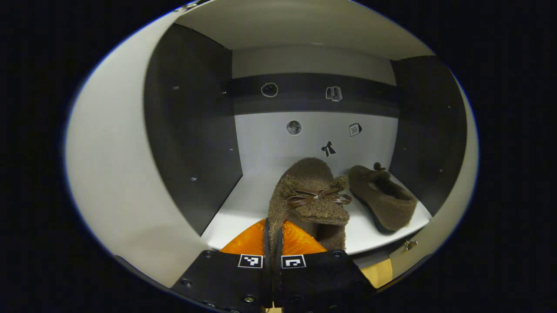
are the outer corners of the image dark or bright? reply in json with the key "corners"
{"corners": "dark"}
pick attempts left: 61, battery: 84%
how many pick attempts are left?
there are 61 pick attempts left.
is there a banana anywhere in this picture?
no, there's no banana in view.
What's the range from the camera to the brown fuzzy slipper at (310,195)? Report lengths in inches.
5.3
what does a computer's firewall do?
filters network traffic
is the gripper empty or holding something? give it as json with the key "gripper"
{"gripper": "holding something"}
